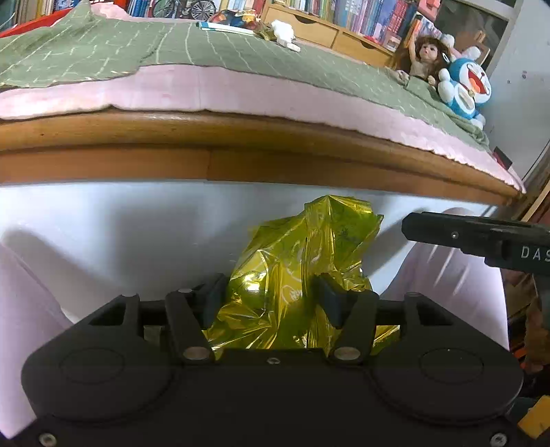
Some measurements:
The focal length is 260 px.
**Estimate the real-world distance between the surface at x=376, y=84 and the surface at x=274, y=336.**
about 44.8 cm

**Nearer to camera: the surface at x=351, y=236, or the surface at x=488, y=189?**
the surface at x=351, y=236

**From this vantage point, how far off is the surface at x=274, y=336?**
about 12.5 cm

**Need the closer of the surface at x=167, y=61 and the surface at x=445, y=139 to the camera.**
the surface at x=167, y=61

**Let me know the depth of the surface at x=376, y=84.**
about 39.5 cm

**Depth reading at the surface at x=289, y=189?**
about 25.6 cm

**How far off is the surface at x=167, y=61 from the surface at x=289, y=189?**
about 17.0 cm

